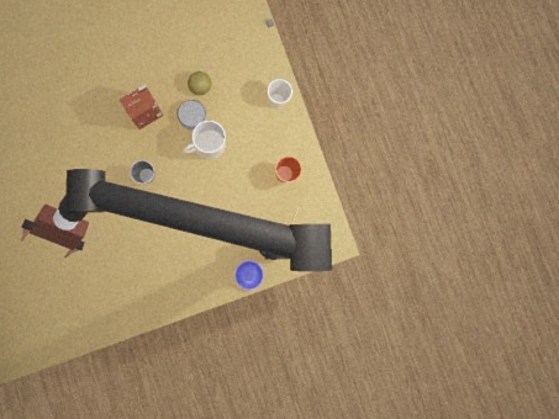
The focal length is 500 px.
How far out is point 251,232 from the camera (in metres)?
0.837

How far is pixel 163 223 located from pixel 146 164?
55.6 cm

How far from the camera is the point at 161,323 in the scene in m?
1.408

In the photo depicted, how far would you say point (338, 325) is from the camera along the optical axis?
2160 millimetres

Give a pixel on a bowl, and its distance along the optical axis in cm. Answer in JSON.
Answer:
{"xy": [249, 275], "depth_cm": 143.9}

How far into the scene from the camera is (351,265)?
2.181 m

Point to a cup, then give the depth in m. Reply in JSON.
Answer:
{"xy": [288, 169], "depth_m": 1.469}

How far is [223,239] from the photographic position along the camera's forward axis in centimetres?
85.6

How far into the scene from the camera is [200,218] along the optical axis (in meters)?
0.852

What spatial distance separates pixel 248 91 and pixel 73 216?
723mm

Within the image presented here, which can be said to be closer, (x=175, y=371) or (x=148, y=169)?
(x=148, y=169)

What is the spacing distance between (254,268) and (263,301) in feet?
2.378

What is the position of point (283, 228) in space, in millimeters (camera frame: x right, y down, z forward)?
(6, 32, 837)

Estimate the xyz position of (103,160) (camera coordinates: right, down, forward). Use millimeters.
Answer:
(-515, -142, 1415)

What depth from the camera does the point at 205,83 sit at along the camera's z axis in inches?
55.11

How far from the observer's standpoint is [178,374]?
207.5cm

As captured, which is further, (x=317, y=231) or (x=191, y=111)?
(x=191, y=111)

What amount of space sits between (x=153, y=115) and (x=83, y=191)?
21.68 inches

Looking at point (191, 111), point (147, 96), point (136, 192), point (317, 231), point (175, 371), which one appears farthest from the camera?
point (175, 371)

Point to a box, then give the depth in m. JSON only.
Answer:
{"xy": [141, 107], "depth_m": 1.304}
